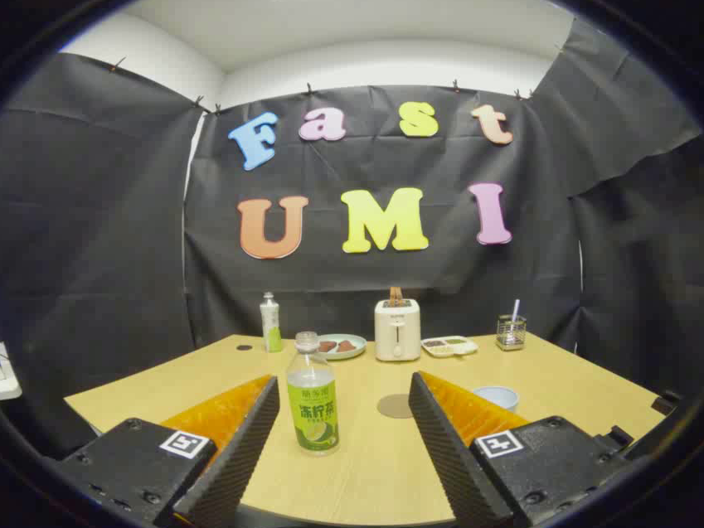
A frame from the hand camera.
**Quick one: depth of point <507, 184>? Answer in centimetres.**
96.3 centimeters

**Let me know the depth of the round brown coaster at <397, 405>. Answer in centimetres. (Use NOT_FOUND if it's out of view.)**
41.7 centimeters

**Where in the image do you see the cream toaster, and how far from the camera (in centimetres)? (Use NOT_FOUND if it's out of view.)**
<397, 329>, 67.1 centimeters

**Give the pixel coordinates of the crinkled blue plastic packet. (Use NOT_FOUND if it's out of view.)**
NOT_FOUND

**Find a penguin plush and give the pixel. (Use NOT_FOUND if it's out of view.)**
NOT_FOUND

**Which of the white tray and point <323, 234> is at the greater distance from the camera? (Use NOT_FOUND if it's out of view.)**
point <323, 234>

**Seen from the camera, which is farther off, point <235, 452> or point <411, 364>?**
point <411, 364>

